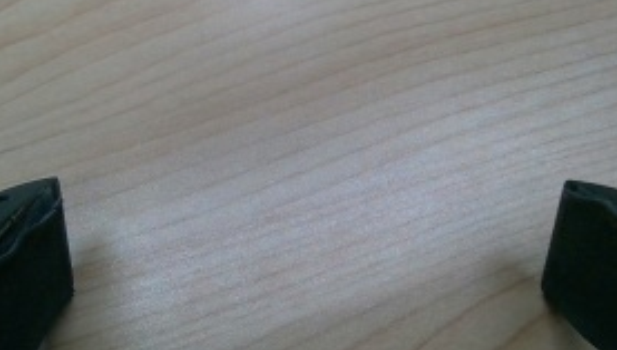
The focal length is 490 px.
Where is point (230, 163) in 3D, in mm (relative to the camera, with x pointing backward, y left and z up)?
(-107, 18, 2)

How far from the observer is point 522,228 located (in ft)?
0.352

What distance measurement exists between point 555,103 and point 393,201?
49 millimetres

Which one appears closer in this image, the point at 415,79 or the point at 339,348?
the point at 339,348

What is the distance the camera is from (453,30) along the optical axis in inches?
5.09

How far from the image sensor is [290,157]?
110 mm

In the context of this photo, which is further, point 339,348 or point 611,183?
point 611,183

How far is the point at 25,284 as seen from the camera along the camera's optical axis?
6.7cm

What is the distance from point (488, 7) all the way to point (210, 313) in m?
0.105

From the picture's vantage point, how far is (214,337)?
91 mm

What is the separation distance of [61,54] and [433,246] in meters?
0.099

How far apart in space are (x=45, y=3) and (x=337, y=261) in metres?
0.101

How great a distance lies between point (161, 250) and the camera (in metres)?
0.098

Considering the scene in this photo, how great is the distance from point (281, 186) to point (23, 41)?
0.077 m

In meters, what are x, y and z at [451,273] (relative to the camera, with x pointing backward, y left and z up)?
(-0.101, -0.029, -0.020)

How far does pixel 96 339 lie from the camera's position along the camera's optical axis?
0.291 ft

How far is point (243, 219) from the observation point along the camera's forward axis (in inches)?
4.02

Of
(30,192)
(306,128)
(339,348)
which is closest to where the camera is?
(30,192)

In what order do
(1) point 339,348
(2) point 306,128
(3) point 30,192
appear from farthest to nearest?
(2) point 306,128
(1) point 339,348
(3) point 30,192

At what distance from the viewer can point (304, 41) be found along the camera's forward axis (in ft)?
0.406

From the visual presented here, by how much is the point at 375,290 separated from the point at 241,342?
0.028 m

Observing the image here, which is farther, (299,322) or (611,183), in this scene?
(611,183)

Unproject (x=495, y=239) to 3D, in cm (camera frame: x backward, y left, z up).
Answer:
(-10.6, -3.9, -1.4)
